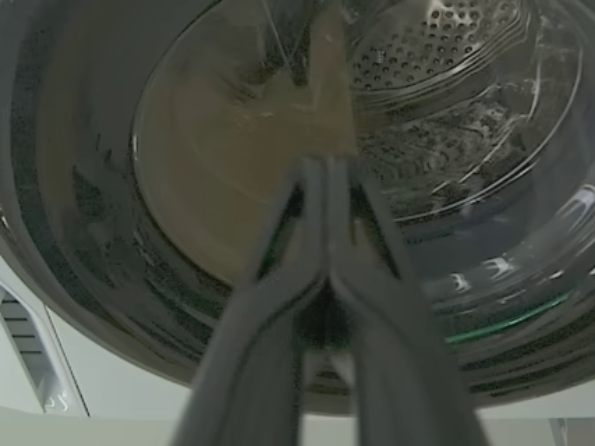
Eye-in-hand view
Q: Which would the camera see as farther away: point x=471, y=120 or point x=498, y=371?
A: point x=498, y=371
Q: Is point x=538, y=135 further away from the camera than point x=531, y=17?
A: yes
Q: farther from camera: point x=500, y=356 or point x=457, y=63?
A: point x=500, y=356
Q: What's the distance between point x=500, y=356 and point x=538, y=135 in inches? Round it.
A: 7
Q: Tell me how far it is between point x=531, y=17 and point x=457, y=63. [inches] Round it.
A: 2
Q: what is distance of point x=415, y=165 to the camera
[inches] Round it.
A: 18
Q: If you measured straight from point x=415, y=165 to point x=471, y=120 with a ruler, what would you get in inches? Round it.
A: 2
